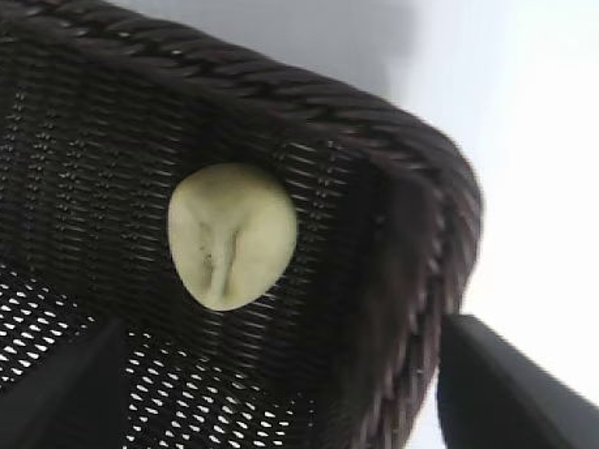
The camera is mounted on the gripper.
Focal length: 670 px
Point to the basket, then give the depth in centimetres.

422,251, 19 centimeters

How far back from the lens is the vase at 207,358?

I don't see a vase.

